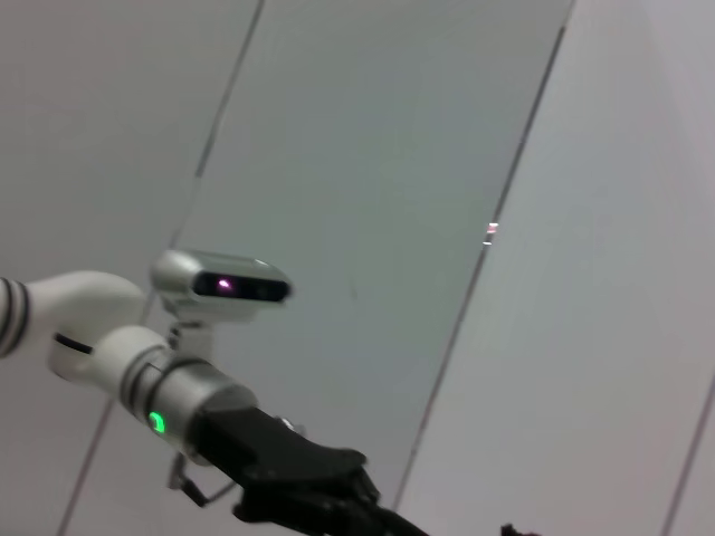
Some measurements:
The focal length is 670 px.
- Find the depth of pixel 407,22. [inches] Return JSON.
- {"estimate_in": 34}
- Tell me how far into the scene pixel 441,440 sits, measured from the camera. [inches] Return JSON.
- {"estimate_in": 35}
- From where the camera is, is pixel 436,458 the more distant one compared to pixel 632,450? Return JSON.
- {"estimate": true}
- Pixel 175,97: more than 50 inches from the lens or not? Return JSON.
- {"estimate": false}
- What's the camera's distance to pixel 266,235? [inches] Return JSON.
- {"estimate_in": 32}
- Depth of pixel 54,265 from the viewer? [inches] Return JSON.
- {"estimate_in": 29}
